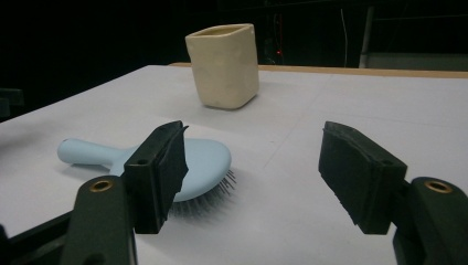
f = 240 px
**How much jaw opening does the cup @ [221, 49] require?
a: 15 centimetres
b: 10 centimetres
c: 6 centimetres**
b: 10 centimetres

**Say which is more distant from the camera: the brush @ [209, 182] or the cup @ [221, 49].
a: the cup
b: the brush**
a: the cup

